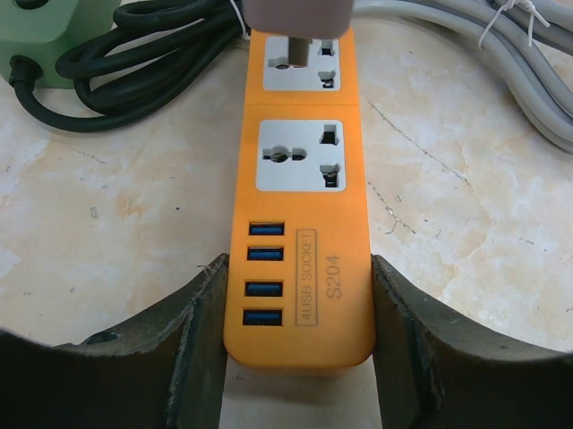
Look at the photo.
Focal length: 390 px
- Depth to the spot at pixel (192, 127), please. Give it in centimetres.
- Around 19.5 centimetres
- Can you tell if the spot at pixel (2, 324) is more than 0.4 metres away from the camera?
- No
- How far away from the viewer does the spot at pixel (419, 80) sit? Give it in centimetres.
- Around 21.2 centimetres
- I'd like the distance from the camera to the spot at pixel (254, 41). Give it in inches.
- Around 7.0 inches
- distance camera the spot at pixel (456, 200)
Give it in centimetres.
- Around 17.9 centimetres
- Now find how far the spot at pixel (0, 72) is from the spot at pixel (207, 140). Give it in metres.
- Around 0.110 metres
